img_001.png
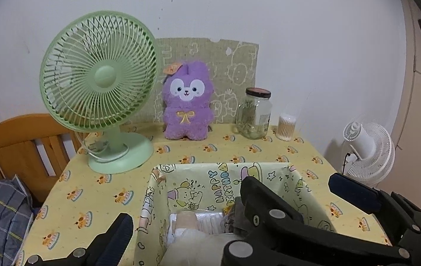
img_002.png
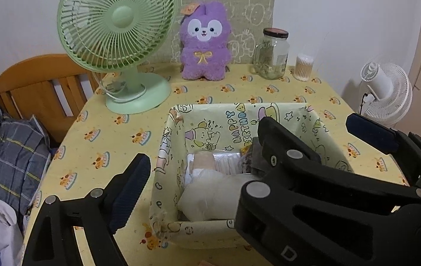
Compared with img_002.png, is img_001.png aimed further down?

no

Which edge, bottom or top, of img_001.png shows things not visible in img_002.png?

top

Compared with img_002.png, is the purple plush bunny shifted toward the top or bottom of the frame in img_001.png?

bottom

